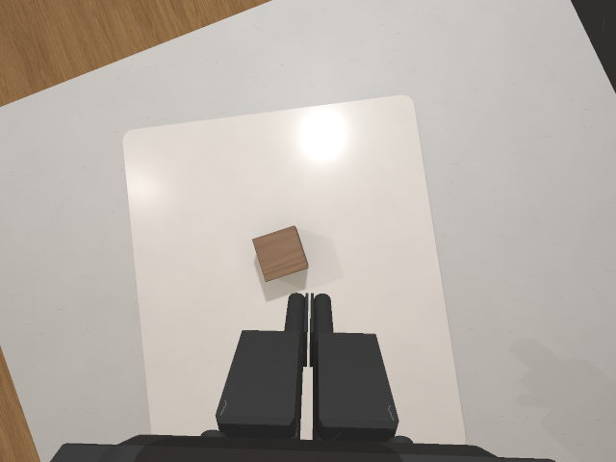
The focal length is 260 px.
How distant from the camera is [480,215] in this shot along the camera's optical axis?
31.1 cm

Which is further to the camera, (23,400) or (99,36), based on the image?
(99,36)

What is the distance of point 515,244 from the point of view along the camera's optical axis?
31.0 centimetres

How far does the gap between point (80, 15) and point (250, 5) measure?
32.22 inches

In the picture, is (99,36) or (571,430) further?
(99,36)

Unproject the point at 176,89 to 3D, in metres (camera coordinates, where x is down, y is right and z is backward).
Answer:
(-0.172, -0.160, -0.319)

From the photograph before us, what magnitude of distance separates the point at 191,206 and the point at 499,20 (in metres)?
0.439

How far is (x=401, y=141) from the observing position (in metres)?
0.313

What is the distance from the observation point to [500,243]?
1.016 ft

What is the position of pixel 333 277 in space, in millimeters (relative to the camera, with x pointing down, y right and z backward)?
(54, 30, -305)

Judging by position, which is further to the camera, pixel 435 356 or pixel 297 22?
pixel 297 22

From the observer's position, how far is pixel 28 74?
4.081 ft

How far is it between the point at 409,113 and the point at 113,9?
1693 mm

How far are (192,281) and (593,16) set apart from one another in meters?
0.635

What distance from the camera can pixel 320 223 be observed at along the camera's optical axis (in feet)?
1.010

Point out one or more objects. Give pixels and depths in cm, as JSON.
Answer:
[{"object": "block", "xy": [280, 253], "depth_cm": 26.1}]

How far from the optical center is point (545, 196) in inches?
12.30

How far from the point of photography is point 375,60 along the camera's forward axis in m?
0.321
